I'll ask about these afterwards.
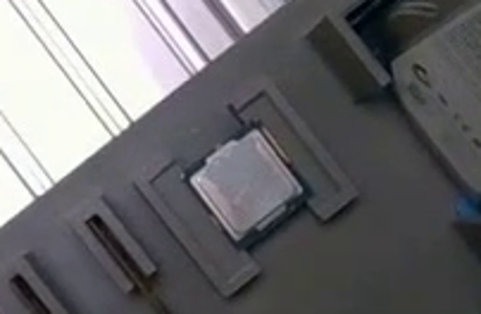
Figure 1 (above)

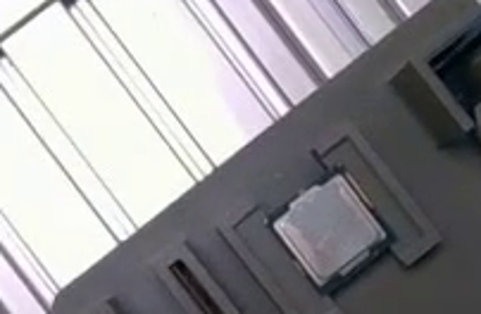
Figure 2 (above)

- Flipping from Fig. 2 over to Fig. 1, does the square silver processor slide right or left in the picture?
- Left.
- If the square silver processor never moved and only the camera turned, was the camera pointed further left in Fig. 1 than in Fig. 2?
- No.
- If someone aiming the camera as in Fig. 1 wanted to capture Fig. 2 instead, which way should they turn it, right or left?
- Left.
